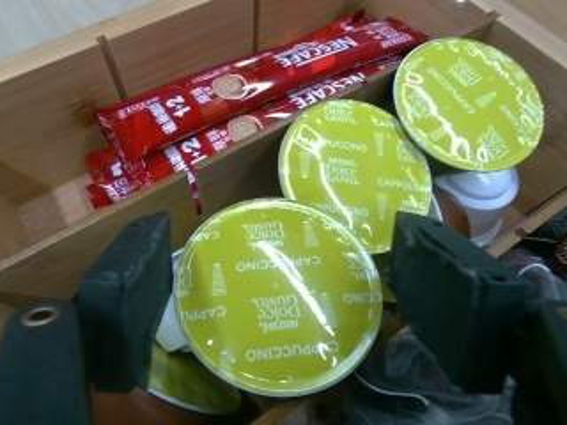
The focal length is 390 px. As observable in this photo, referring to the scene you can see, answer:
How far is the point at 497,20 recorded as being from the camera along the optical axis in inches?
6.35

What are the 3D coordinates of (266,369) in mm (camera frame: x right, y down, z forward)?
(-4, 32, 78)

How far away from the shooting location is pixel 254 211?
92 millimetres

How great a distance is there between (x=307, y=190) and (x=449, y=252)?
0.05 m

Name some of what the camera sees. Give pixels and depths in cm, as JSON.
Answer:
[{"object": "green Dolce Gusto capsule", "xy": [277, 294], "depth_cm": 8.5}]

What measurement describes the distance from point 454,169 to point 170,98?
109 mm

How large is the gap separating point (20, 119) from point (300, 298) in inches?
5.23

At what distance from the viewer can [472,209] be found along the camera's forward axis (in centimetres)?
16.3

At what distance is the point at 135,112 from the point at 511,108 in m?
0.14

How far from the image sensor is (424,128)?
0.13m

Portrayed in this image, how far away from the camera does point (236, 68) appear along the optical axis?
17.2 centimetres

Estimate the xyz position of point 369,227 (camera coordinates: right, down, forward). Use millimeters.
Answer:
(26, 5, 123)

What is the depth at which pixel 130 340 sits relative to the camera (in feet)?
0.21

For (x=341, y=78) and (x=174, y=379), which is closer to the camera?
(x=174, y=379)

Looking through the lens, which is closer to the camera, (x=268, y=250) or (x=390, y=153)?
(x=268, y=250)

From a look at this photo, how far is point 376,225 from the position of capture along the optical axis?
124 millimetres

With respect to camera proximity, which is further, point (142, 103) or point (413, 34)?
point (413, 34)

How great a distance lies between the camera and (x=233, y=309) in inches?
3.26
